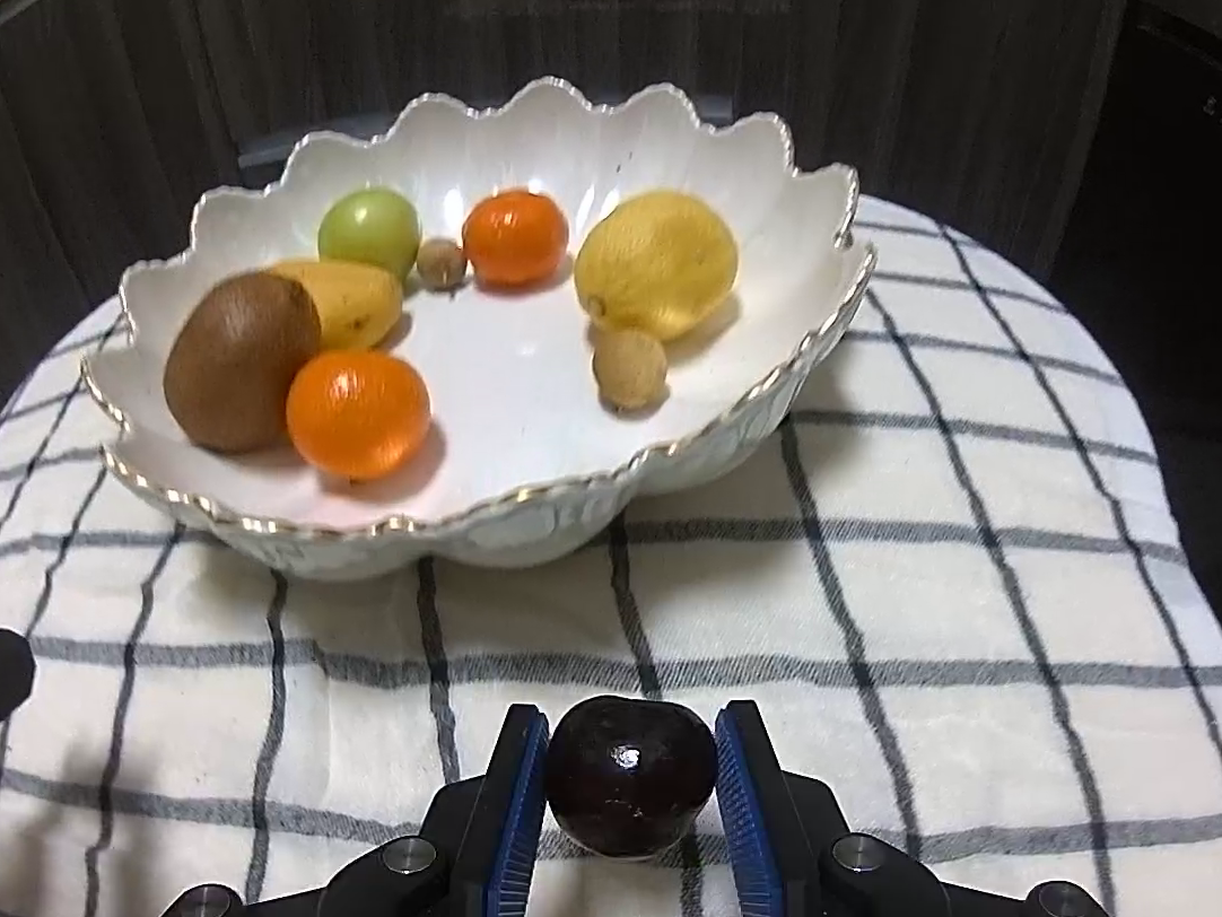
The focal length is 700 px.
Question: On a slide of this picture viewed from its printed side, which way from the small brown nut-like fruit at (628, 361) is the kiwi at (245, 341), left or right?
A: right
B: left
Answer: B

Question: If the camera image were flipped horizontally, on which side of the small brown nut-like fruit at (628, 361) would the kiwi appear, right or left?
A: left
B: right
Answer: B

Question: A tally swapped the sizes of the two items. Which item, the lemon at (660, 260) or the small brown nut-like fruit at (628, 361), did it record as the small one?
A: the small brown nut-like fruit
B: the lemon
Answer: B

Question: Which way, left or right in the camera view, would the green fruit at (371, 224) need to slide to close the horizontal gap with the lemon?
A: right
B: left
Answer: A

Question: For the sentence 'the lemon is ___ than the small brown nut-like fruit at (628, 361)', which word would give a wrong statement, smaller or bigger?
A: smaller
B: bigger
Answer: A

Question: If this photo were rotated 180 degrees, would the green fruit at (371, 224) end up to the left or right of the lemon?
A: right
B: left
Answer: A

